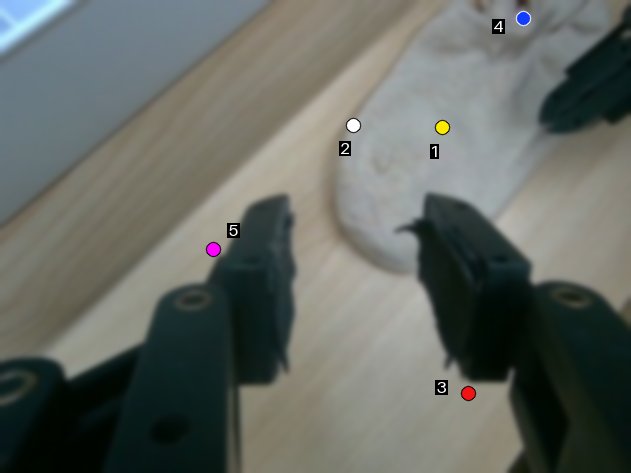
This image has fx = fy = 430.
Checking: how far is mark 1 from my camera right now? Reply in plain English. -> The camera is separated from mark 1 by 20.1 cm.
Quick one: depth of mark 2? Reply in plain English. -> Mark 2 is at a depth of 19.0 cm.
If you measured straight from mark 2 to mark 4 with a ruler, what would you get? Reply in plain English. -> The actual distance between mark 2 and mark 4 is close to 10.0 cm.
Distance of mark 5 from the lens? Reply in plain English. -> The range from the camera to mark 5 is 17.5 cm.
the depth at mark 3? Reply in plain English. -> From the viewpoint of this photo, mark 3 is 18.5 cm away.
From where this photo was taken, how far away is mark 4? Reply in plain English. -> From the lens, mark 4 is about 20.1 cm away.
